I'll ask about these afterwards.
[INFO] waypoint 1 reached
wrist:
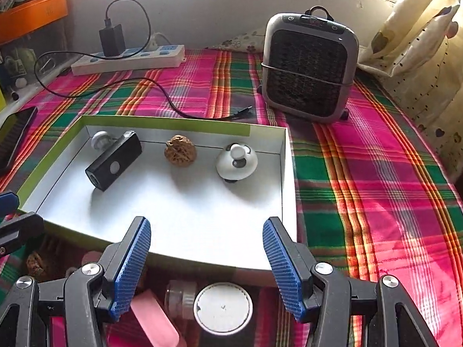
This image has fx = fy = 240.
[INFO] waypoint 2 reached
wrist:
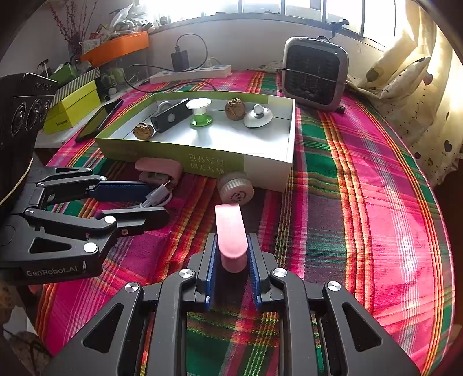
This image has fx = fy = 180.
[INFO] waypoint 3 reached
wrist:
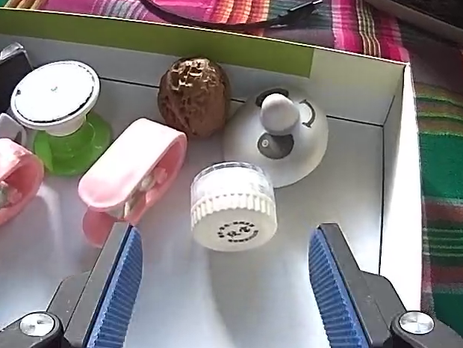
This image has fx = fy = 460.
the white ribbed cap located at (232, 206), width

Roughly 1.0 inches

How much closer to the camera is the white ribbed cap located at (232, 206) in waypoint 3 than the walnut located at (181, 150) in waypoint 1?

3.8 inches

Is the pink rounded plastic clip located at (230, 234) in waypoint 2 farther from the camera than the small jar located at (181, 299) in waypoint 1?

No

